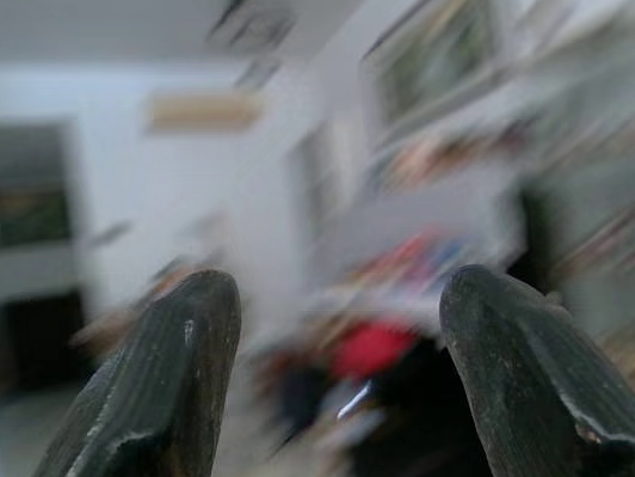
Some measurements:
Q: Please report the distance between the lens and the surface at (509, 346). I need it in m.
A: about 0.072 meters
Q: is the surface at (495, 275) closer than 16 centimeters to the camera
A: yes
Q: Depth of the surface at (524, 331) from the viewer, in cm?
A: about 7.1 centimeters
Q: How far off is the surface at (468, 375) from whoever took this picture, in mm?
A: about 90 millimeters
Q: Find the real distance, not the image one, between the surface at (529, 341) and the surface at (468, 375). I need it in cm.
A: about 2.3 centimeters
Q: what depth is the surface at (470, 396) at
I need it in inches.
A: about 3.5 inches
